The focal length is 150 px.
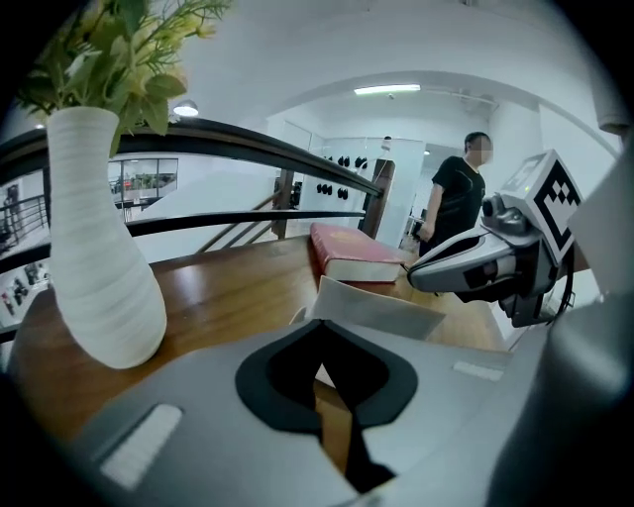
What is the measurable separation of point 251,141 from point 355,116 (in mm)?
3879

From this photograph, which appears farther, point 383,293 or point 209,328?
point 383,293

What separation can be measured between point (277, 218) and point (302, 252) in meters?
0.208

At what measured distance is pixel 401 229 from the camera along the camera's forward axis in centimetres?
284.9

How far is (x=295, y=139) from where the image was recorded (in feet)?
9.768

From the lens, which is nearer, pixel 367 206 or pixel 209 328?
pixel 209 328

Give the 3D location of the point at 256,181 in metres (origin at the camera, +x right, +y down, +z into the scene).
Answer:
(-0.884, -0.958, 1.894)

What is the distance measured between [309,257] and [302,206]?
12.411ft

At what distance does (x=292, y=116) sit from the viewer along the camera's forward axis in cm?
254.6

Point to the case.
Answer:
(381, 306)

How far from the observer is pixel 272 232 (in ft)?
7.565

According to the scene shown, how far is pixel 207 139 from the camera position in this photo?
0.237 metres

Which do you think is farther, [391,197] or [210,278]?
[391,197]

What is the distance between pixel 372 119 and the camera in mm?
2548

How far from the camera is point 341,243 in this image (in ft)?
1.134

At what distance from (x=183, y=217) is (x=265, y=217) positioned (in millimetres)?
244

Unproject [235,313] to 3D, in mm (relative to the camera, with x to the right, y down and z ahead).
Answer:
(-106, 81, 165)

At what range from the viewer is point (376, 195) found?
112.9cm
